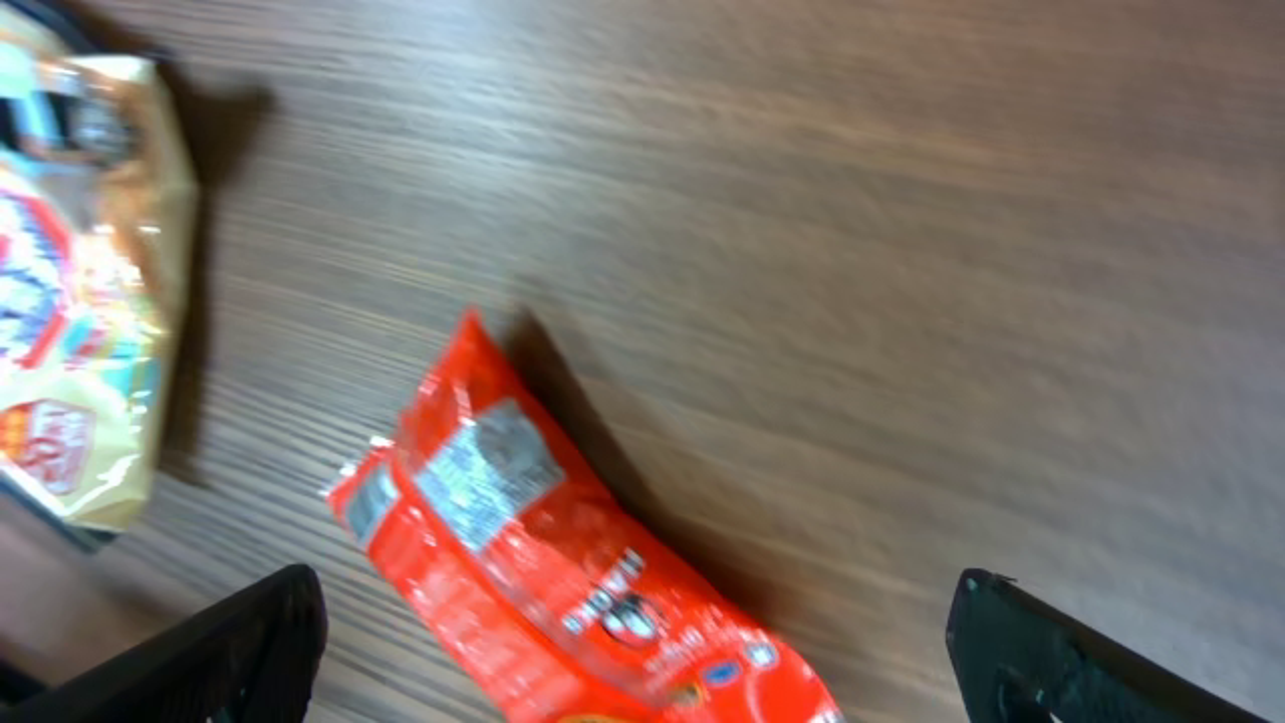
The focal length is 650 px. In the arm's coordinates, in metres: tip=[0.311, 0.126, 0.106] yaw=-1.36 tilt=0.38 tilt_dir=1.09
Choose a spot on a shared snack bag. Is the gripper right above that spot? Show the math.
Shared snack bag: at (95, 177)
Where the gripper would land: (749, 404)
Offset right in the picture ≈ -0.231 m
Offset up in the picture ≈ 0.072 m
Picture right, in the arm's axes = (cos(yaw), sin(yaw)) = (cos(-1.36), sin(-1.36)) = (0.209, -0.978)
Picture up, in the arm's axes = (-sin(yaw), cos(yaw)) = (0.978, 0.209)
Move = offset right × picture right + offset up × picture up = -0.231 × (0.209, -0.978) + 0.072 × (0.978, 0.209) = (0.022, 0.241) m
New position = tip + move = (0.311, 0.126) + (0.022, 0.241) = (0.333, 0.367) m
Length of the move = √(0.022² + 0.241²) = 0.242 m
Lined up (within 0.02 m)? 0.242 ≥ 0.02, so no
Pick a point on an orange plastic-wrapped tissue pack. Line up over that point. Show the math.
Orange plastic-wrapped tissue pack: at (595, 635)
Where the gripper would land: (749, 404)
Offset right in the picture ≈ -0.039 m
Offset up in the picture ≈ -0.066 m
Picture right, in the arm's axes = (cos(yaw), sin(yaw)) = (cos(-1.36), sin(-1.36)) = (0.209, -0.978)
Picture up, in the arm's axes = (-sin(yaw), cos(yaw)) = (0.978, 0.209)
Move = offset right × picture right + offset up × picture up = -0.039 × (0.209, -0.978) + (-0.066) × (0.978, 0.209) = (-0.073, 0.024) m
New position = tip + move = (0.311, 0.126) + (-0.073, 0.024) = (0.238, 0.150) m
Length of the move = √((-0.073)² + 0.024²) = 0.077 m
Lined up to begin with (within 0.02 m)? 0.077 ≥ 0.02, so no
